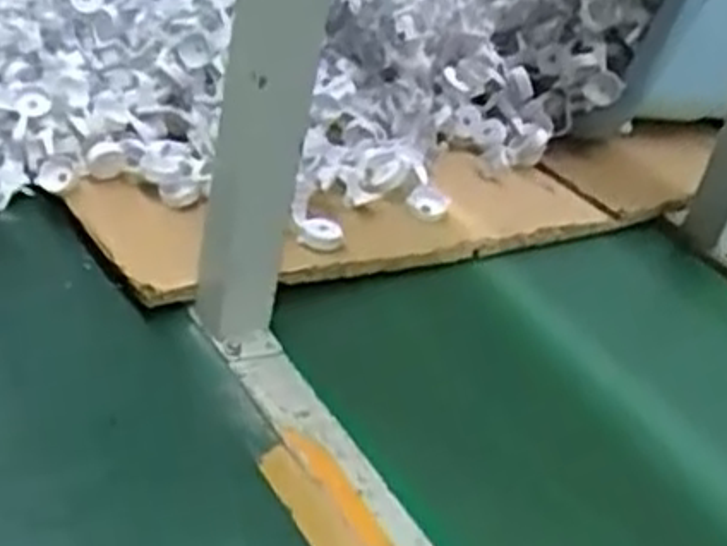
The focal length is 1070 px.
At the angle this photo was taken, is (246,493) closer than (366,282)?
Yes

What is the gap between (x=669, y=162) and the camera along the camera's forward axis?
3.276 ft

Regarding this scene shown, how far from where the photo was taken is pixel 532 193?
91.8 cm

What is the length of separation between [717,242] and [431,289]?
0.780 ft

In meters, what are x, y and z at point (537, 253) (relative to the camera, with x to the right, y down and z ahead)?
(0.135, -0.016, 0.868)

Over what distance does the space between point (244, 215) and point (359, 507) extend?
19.5 cm

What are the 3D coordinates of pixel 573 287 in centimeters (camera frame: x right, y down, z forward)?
(16.2, 1.1, 86.7)

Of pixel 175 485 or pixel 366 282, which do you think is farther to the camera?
pixel 366 282

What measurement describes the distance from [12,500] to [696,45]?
2.199 ft

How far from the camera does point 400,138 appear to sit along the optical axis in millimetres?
881

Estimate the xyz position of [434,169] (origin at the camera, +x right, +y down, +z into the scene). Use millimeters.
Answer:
(57, -86, 900)

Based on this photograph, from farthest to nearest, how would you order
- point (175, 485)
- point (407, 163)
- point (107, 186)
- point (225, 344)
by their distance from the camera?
point (407, 163), point (107, 186), point (225, 344), point (175, 485)

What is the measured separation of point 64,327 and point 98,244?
2.62 inches

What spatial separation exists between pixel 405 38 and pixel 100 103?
0.906ft

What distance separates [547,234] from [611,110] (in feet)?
0.513

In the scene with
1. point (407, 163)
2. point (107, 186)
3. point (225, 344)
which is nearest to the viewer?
point (225, 344)

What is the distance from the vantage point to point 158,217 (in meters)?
0.748

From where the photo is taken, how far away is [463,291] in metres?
0.832

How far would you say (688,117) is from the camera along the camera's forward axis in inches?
38.77

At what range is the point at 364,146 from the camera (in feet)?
2.881

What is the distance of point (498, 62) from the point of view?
38.52 inches

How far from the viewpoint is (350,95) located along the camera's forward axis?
2.962 feet

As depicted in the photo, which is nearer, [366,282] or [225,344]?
[225,344]
